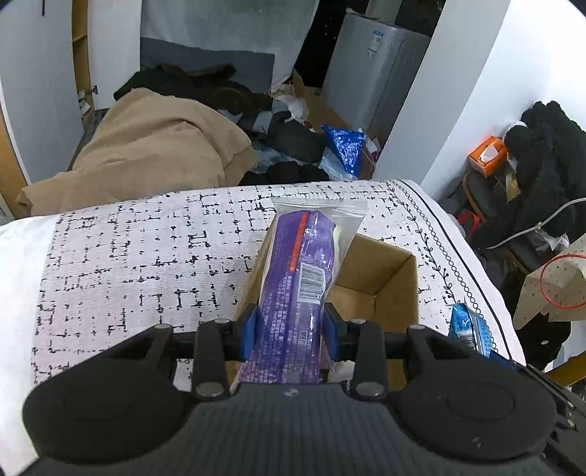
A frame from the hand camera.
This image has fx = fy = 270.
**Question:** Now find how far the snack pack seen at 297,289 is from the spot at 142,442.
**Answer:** 9.9 cm.

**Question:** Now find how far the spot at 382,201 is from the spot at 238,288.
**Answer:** 28.9 cm.

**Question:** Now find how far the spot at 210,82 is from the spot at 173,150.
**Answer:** 97.4 cm.

